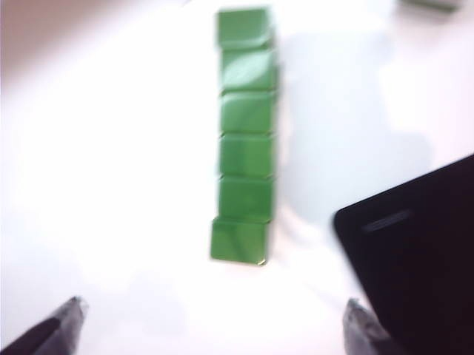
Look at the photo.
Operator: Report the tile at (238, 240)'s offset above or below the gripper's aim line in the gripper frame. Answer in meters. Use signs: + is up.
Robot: -0.08
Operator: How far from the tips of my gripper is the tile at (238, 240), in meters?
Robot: 0.16
